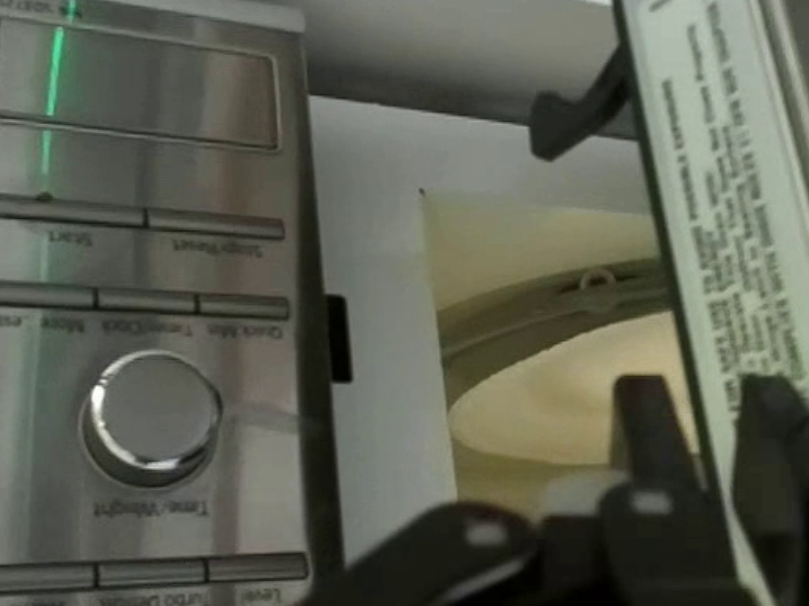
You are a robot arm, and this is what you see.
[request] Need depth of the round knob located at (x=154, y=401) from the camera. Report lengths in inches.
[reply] 10
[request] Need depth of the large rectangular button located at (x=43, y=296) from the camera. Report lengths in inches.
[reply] 10
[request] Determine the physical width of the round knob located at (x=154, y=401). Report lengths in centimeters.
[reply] 3
